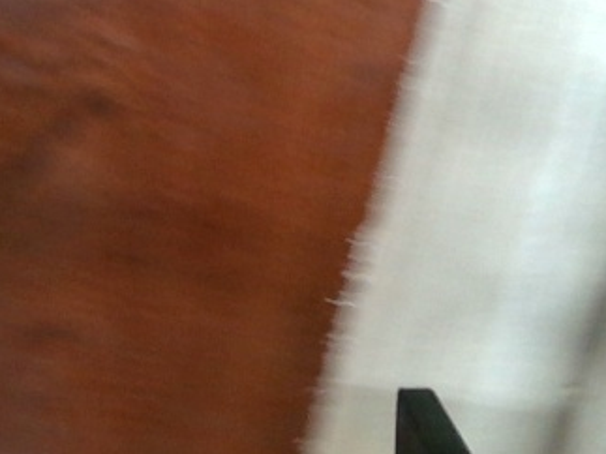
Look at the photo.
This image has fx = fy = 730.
Sideways and up-down adjustment to point the claw at the box at pixel column 34, row 124?
Jog 55 millimeters left and 64 millimeters up.
I'm teleoperating. How do I nudge the gripper in its own frame to get to the tray at pixel column 522, row 181?
The fingertips need to go 146 millimeters right, 33 millimeters up and 175 millimeters forward.
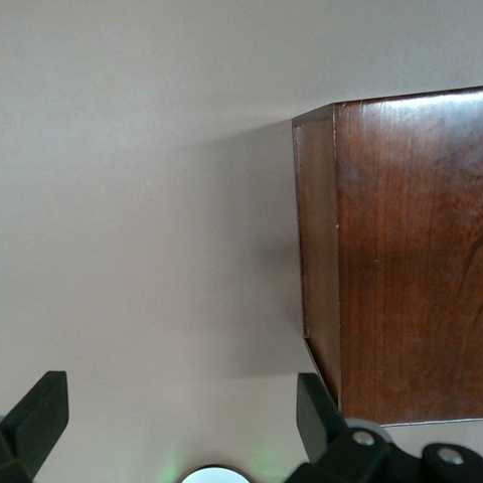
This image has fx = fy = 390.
Sideways and up-down adjustment to point the claw at the box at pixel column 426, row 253?
Jog 225 millimeters right and 36 millimeters up.
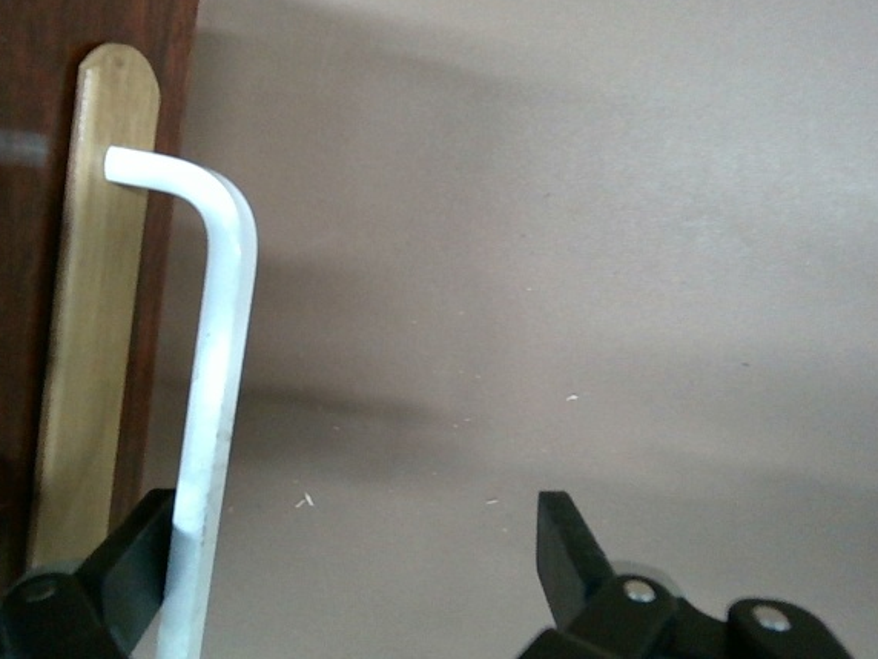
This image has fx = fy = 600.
Sideways and up-down adjustment to point the claw at the handle at pixel column 220, row 354?
Jog 29 millimeters left and 53 millimeters up.
